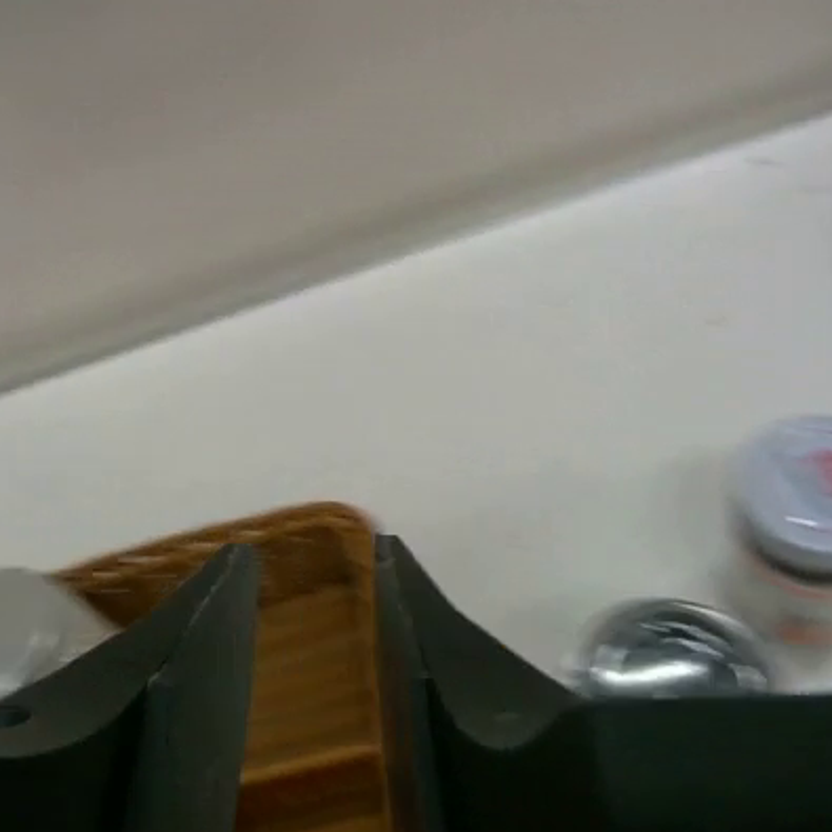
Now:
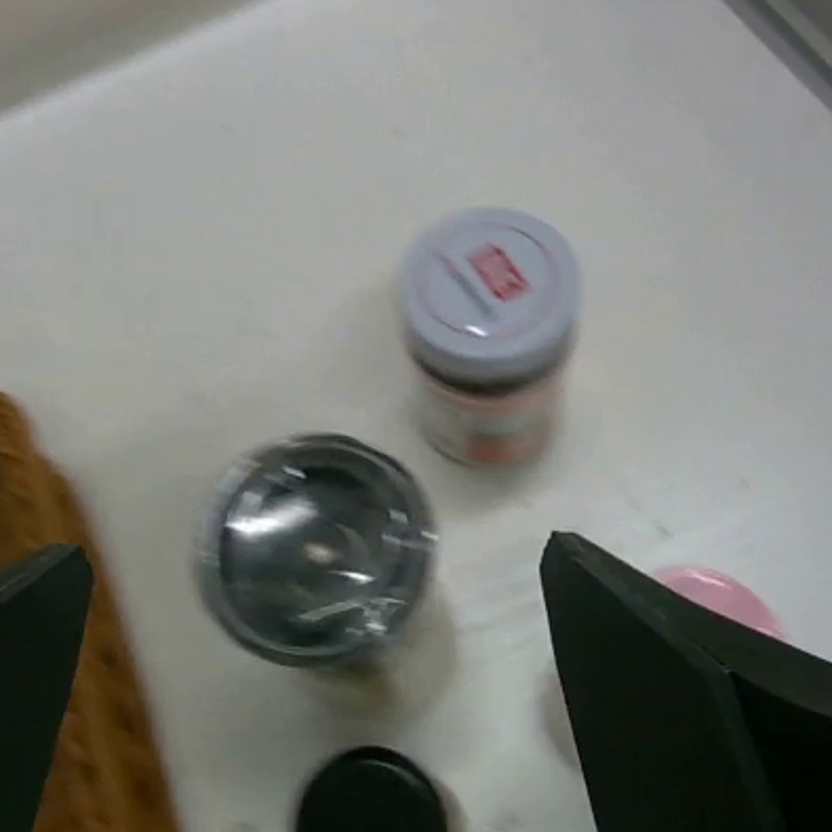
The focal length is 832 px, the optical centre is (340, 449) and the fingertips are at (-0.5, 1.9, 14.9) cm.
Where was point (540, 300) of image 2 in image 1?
out of view
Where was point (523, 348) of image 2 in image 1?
out of view
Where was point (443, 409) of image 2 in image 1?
[759, 586]
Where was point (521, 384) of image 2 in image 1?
out of view
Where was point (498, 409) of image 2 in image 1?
[818, 597]
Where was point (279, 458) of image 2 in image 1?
[638, 615]
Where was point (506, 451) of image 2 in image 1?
[813, 635]
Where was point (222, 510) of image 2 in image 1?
[591, 654]
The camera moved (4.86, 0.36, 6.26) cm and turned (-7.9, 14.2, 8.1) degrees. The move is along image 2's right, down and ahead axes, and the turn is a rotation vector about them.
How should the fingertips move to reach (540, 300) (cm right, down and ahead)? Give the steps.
Match in image 1: out of view, so can't triangulate
Depth ≈ 27.3 cm
Right of the camera = (x − centre x) × depth / focal length = (540 − 340) × 27.3 / 832 = 6.6 cm
Down from the camera = (y − centre y) × depth / focal length = (300 − 449) × 27.3 / 832 = -4.9 cm
From the fingertips = (right, down, depth) − fingertips = (6.6, -4.9, 27.3) − (-0.5, 1.9, 14.9) = (7.1, -6.8, 12.4) cm
If I closed now, would that point be between the fingertips? no
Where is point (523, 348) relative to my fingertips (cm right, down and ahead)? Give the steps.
Match in image 1: out of view, so can't triangulate
Depth ≈ 27.1 cm
Right of the camera = (x − centre x) × depth / focal length = (523 − 340) × 27.1 / 832 = 6.0 cm
Down from the camera = (y − centre y) × depth / focal length = (348 − 449) × 27.1 / 832 = -3.3 cm
From the fingertips = (right, down, depth) − fingertips = (6.0, -3.3, 27.1) − (-0.5, 1.9, 14.9) = (6.5, -5.2, 12.2) cm
If I closed now, would that point be between the fingertips? no
